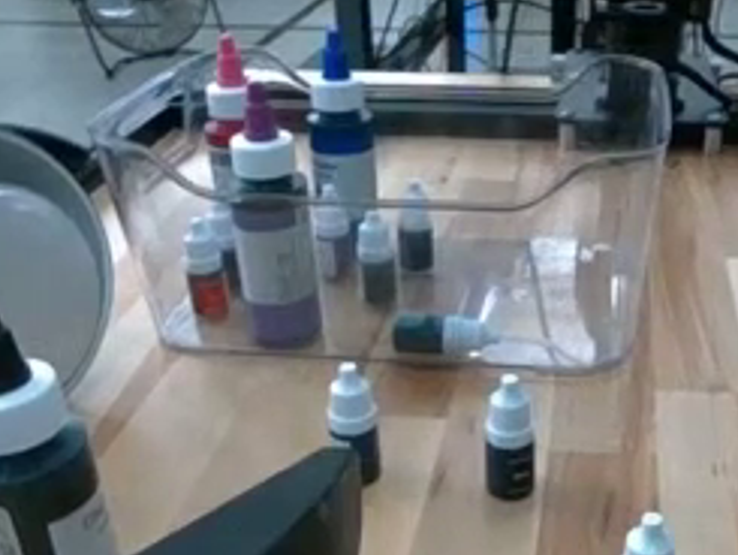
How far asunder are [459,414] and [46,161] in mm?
199

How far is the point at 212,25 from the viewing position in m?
4.815

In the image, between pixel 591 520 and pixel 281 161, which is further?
pixel 281 161

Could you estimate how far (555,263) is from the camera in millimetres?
403

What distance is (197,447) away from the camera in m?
0.409

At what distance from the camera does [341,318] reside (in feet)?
1.479

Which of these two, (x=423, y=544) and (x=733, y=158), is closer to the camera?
(x=423, y=544)

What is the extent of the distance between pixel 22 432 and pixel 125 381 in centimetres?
19.3

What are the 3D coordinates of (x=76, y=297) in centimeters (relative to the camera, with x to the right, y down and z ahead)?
(-12.0, 0.9, 43.7)

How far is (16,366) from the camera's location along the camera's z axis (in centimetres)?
27.5

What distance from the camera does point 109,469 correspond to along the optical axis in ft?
1.318

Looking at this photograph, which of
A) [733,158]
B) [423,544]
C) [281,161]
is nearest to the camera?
[423,544]

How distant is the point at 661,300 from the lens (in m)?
0.491

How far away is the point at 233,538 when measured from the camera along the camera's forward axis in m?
0.084

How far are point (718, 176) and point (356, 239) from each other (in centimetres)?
32.9

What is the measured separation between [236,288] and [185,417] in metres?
0.067

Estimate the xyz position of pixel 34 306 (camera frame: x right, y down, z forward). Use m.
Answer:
(-0.132, 0.012, 0.422)

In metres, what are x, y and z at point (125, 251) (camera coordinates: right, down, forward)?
(-0.136, -0.014, 0.594)

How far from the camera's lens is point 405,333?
441mm

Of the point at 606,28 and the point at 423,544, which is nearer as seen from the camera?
the point at 423,544

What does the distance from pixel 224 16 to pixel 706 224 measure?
14.719 feet

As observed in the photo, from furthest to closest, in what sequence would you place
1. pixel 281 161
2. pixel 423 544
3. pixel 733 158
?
pixel 733 158, pixel 281 161, pixel 423 544

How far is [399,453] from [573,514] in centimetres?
7.8
